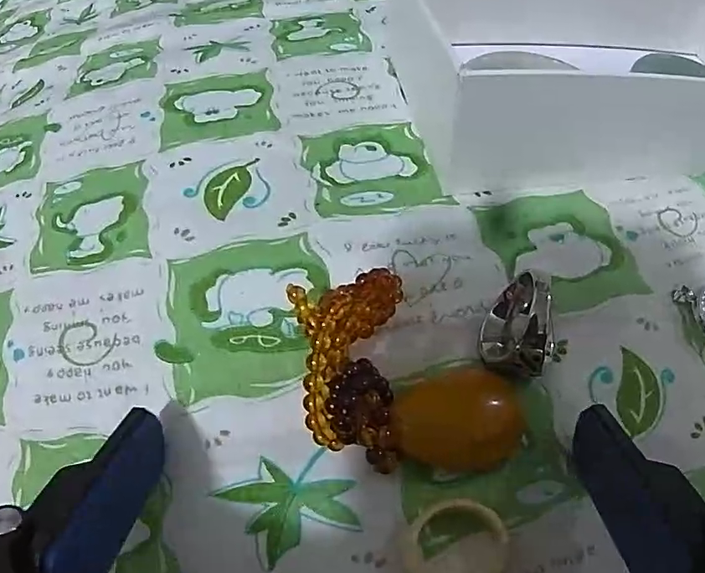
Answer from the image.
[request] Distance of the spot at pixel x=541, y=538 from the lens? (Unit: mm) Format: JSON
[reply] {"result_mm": 99}
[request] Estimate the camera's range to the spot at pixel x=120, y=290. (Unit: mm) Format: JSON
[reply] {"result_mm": 137}
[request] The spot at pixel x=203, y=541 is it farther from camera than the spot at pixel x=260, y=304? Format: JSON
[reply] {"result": false}
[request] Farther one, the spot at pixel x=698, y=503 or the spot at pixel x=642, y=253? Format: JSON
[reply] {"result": "spot at pixel x=642, y=253"}
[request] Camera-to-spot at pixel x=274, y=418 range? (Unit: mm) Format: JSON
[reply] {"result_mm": 117}
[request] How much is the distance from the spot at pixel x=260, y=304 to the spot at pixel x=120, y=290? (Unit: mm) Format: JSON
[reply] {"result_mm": 42}
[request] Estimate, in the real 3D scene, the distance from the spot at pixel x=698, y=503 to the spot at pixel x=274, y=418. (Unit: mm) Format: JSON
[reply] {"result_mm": 91}
